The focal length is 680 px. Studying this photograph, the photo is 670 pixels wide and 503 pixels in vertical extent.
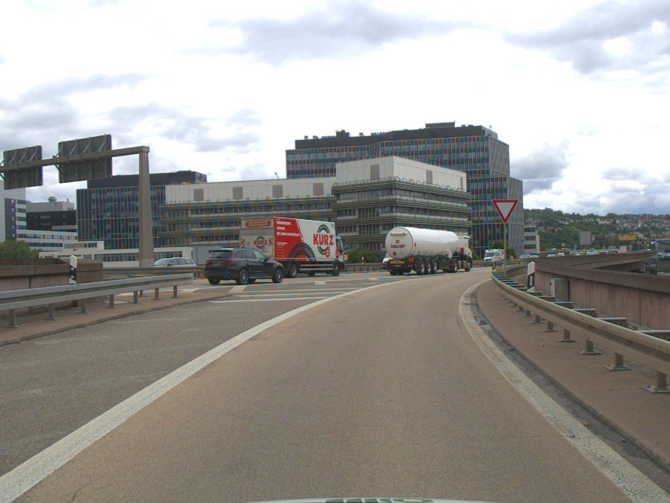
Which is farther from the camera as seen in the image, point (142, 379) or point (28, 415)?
point (142, 379)

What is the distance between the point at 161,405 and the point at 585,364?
5.43 m

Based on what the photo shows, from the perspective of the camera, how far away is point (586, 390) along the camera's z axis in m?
7.42

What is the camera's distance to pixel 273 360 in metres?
9.67

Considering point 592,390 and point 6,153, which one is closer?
point 592,390

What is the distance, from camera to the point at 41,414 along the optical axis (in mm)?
6432

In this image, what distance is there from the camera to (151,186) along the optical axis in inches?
1507

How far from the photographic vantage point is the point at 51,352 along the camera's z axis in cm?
1010

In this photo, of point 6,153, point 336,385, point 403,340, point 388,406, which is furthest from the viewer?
point 6,153

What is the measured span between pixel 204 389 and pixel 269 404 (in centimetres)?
106

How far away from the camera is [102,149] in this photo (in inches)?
1574

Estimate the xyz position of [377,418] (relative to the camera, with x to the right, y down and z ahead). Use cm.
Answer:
(40, 150, 635)

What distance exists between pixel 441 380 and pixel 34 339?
7.03 m

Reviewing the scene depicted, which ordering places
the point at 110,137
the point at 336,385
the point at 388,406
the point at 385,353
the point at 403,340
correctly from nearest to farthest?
the point at 388,406 → the point at 336,385 → the point at 385,353 → the point at 403,340 → the point at 110,137

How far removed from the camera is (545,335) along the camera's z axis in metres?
11.9

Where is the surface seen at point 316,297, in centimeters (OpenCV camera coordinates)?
(-60, 146, 2244)

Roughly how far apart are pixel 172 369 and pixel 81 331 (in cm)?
465

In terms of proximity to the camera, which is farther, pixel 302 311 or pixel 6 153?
pixel 6 153

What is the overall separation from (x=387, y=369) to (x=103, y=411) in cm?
387

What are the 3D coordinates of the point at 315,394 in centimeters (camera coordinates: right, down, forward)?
(-22, 149, 744)

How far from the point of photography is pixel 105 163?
40.0 meters

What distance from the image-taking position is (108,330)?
42.3 ft

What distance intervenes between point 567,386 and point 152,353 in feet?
19.5
